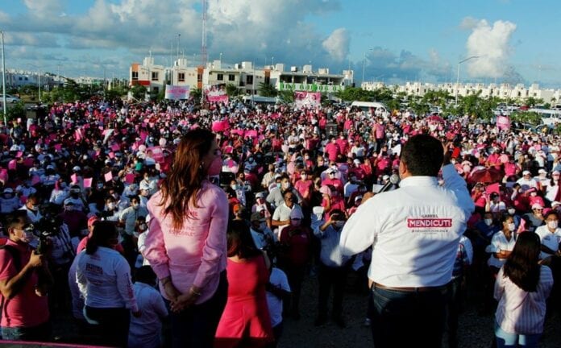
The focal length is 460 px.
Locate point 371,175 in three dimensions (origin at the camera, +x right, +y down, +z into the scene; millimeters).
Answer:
(2401, 32, 12180)

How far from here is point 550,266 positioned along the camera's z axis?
236 inches

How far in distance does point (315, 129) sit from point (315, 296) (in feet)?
48.1

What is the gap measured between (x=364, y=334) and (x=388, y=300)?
3.89 m

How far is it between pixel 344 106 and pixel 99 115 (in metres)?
27.2

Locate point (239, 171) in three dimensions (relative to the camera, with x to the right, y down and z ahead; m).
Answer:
(-0.98, -0.07, 11.12)

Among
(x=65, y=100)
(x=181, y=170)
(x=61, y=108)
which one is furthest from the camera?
(x=65, y=100)

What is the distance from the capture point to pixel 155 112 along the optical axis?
30016 millimetres

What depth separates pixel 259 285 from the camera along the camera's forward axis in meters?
3.20

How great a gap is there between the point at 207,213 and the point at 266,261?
3.72ft

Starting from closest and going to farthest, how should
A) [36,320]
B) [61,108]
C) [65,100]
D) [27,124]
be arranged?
[36,320]
[27,124]
[61,108]
[65,100]

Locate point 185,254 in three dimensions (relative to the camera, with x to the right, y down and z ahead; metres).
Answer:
(-0.47, 0.40, 2.30)

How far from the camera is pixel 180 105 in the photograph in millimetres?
37500

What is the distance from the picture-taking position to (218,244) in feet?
7.35

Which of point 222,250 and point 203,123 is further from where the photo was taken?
point 203,123

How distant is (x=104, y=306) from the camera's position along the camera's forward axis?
3824 millimetres

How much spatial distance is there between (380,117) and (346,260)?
80.2 feet

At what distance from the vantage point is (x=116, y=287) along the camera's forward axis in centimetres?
381

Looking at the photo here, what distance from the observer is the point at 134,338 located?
4.01 metres

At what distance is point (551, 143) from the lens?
19.2 meters

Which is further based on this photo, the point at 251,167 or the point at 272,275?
the point at 251,167

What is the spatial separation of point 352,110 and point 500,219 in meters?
29.5
